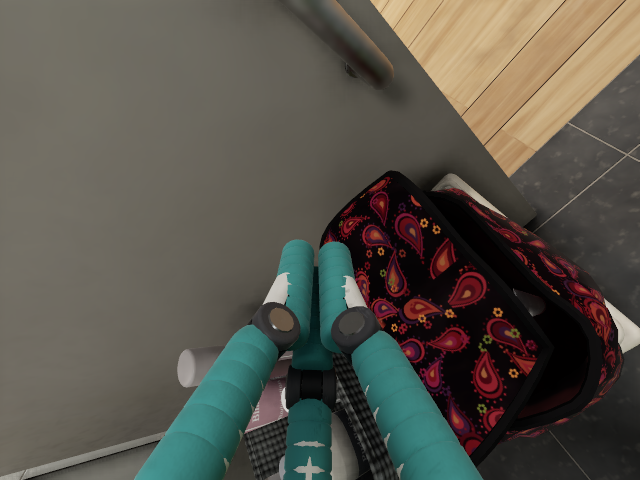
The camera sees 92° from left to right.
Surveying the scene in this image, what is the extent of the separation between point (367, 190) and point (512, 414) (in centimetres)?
21.8

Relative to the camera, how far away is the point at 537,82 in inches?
36.67

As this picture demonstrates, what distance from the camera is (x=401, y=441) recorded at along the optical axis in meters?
0.06

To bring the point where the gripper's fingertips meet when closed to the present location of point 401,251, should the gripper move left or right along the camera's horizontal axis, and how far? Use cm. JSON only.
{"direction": "right", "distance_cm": 7.3}

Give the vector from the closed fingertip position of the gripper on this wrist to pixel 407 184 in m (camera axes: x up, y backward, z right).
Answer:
(0.062, -0.137, 0.077)

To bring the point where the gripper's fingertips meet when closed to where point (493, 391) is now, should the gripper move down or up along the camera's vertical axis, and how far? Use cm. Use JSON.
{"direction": "down", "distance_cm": 9.9}

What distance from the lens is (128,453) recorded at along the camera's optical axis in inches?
32.97

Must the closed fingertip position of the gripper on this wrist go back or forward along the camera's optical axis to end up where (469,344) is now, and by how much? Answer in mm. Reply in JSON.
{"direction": "forward", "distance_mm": 111}

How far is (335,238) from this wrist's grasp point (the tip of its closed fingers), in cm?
19.7

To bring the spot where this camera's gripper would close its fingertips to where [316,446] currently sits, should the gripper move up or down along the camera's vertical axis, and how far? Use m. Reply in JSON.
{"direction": "down", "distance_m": 0.044}

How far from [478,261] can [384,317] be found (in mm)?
94

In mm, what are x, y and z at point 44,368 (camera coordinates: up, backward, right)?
(-167, -406, -359)

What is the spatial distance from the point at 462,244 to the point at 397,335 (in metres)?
0.10

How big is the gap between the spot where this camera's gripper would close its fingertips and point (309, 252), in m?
0.01

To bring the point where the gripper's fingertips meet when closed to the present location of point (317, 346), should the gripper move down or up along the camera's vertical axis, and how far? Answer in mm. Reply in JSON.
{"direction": "down", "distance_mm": 20}

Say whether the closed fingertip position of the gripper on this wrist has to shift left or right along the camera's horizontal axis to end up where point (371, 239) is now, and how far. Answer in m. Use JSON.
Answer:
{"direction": "right", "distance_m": 0.049}

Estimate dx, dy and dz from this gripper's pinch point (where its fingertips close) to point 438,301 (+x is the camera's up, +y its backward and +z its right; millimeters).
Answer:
(-35, -122, 97)

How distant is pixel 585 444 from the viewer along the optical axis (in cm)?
73.9

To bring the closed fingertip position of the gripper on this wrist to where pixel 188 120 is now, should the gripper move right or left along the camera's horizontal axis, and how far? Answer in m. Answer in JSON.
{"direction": "left", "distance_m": 0.111}

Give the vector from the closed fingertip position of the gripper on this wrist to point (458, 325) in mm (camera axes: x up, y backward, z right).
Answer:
(-52, -114, 110)
